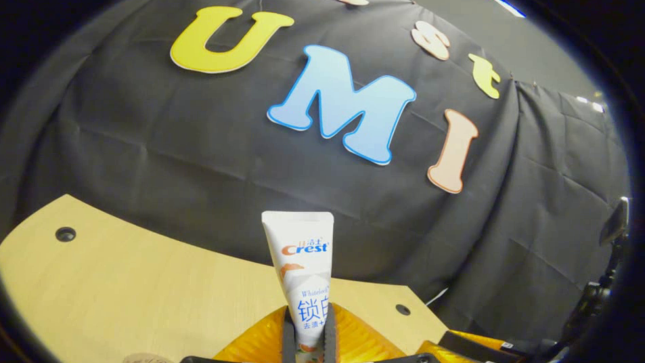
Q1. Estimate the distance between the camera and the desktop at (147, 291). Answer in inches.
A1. About 9.9 inches.

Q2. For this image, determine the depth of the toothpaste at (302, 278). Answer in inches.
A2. About 3.6 inches.

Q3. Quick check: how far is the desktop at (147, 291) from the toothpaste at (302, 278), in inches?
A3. About 15.5 inches.

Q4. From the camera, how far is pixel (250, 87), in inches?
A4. About 22.3 inches.

